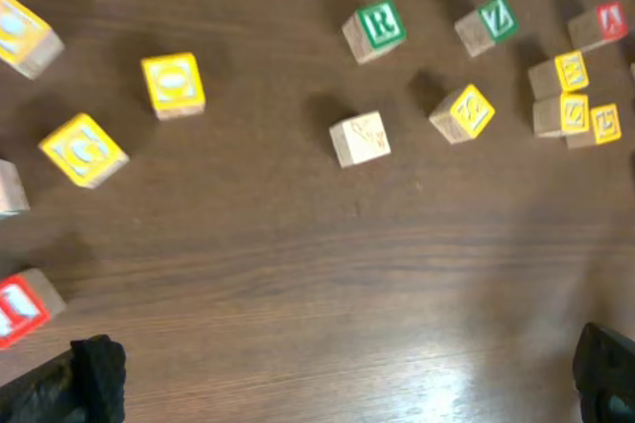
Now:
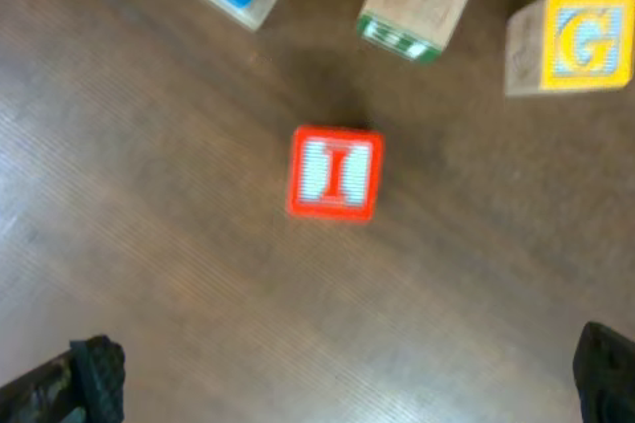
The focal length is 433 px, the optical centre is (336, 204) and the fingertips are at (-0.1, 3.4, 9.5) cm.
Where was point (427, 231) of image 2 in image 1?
[115, 286]
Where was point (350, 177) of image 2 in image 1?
[19, 305]
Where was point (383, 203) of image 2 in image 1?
[75, 294]
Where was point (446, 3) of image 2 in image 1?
out of view
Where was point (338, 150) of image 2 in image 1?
out of view
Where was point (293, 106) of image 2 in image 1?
out of view
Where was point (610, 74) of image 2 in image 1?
[110, 155]
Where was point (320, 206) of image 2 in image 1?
[15, 331]
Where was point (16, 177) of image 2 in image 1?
out of view
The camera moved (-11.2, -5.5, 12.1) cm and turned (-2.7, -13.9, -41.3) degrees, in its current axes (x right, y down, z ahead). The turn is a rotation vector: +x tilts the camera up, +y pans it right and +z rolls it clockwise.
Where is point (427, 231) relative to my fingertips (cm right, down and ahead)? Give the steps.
Match in image 1: (115, 286)
Lens distortion: small
Without the rotation = (115, 286) rotated by (2.7, 13.9, 41.3) degrees = (235, 144)
Disparity in x = 235 − 427 = -192 px
Pixels from centre = 235 − 336 = -101 px
Depth = (focal length × move right − pixels from centre × move ahead) ÷ disparity = (433 × (-11.2) − (-101) × 12.1) ÷ (-192) = (-4849.6 − (-1222.1)) ÷ (-192) = -3627.5 ÷ (-192) = 18.9 cm
Right of the camera = (x − centre x) × depth ÷ focal length = (427 − 336) × 18.9 ÷ 433 = 4.0 cm
Down from the camera = (y − centre y) × depth ÷ focal length = (231 − 204) × 18.9 ÷ 433 = 1.2 cm
Offset = (right, down, depth) − fingertips = (4.0, 1.2, 18.9) − (-0.1, 3.4, 9.5) = (4.1, -2.2, 9.4) cm
Is that point where the fingertips would close? no
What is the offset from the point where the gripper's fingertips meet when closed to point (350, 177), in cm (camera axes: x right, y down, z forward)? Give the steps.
Match in image 1: (19, 305)
Lens distortion: small
Without the rotation = (19, 305) rotated by (2.7, 13.9, 41.3) degrees = (168, 104)
Disparity in x = 168 − 350 = -182 px
Pixels from centre = 168 − 336 = -168 px
Depth = (focal length × move right − pixels from centre × move ahead) ÷ disparity = (433 × (-11.2) − (-168) × 12.1) ÷ (-182) = (-4849.6 − (-2032.8)) ÷ (-182) = -2816.8 ÷ (-182) = 15.5 cm
Right of the camera = (x − centre x) × depth ÷ focal length = (350 − 336) × 15.5 ÷ 433 = 0.5 cm
Down from the camera = (y − centre y) × depth ÷ focal length = (177 − 204) × 15.5 ÷ 433 = -1.0 cm
Offset = (right, down, depth) − fingertips = (0.5, -1.0, 15.5) − (-0.1, 3.4, 9.5) = (0.6, -4.4, 6.0) cm
Is that point where the fingertips would close? no
